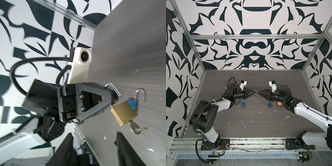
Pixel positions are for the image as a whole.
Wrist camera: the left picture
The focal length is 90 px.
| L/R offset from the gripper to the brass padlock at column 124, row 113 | Right by 4.3 centimeters. |
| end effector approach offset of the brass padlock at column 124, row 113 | 4.0 centimeters. |
